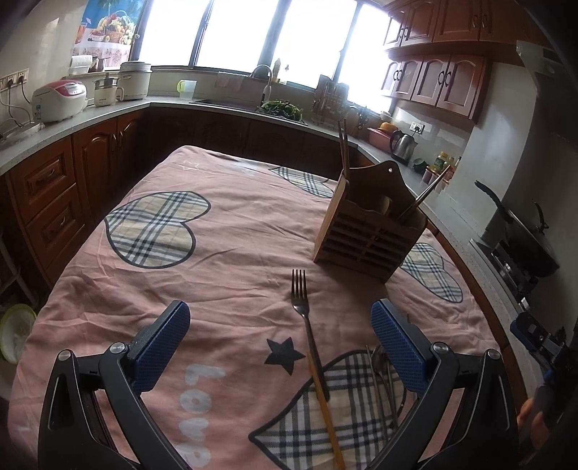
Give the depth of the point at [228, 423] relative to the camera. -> The camera is 0.143 metres from the point at [228, 423].
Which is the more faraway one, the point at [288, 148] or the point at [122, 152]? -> The point at [288, 148], it's more distant.
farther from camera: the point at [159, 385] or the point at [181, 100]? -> It would be the point at [181, 100].
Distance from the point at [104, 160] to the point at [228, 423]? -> It comes to 1.266 metres.
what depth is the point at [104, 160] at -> About 0.861 metres from the camera.
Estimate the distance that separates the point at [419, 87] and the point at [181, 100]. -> Close to 1.659 metres.
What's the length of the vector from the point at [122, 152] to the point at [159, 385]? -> 1.344 metres
